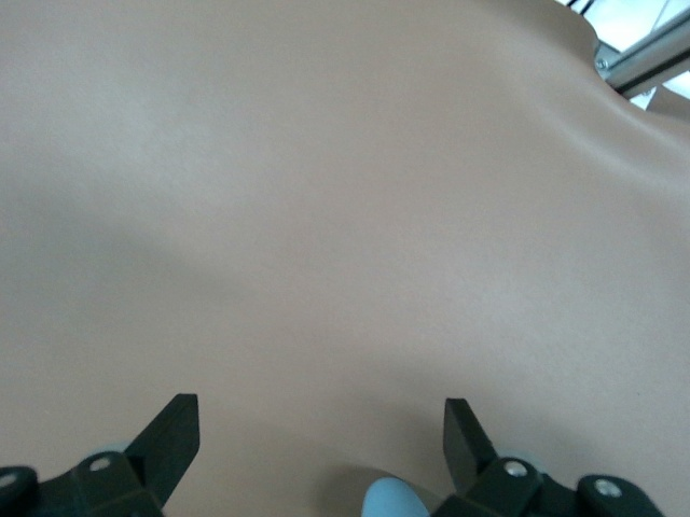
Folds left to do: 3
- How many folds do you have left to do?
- 3 folds
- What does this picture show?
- It shows a smooth beige surface filling most of the view, with two black gripper fingers at the bottom and a metal bar in the top right corner.
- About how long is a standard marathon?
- A standard marathon is about 42.2 kilometres long.
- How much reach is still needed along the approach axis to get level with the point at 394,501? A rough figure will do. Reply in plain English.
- 224 millimetres forward.
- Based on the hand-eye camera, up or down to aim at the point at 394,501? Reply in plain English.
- The answer is down.
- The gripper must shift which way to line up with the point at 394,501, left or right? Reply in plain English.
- Right, that's it.
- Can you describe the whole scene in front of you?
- A plain beige surface, with soft folds toward the top right, takes up nearly all of the view. Your two black gripper fingers reach in from the bottom, with a rounded light blue shape between them. A silvery metal bar and a bright area show in the top right corner.
